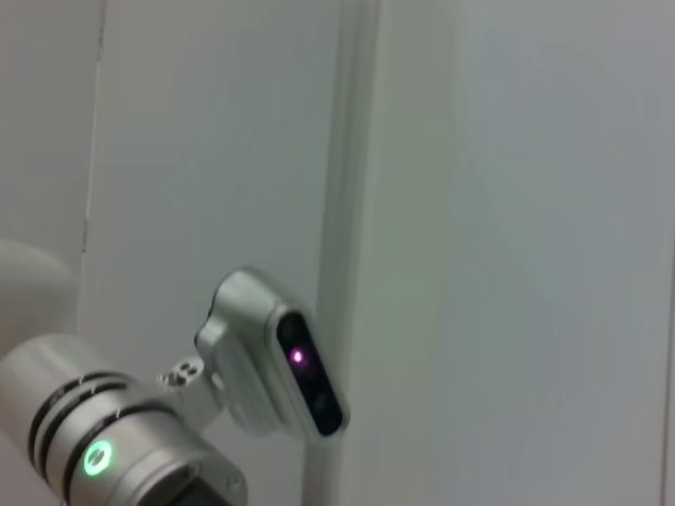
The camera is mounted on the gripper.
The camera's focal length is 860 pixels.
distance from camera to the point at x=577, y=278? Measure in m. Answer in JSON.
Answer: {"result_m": 0.69}
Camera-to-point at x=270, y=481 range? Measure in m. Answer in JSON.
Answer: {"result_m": 1.47}
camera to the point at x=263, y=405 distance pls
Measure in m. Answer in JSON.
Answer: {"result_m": 0.44}
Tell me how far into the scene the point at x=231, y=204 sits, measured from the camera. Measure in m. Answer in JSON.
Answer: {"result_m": 1.49}
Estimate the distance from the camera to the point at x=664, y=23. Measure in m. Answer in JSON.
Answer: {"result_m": 0.61}
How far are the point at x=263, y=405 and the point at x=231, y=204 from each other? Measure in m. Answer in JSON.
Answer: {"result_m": 1.07}
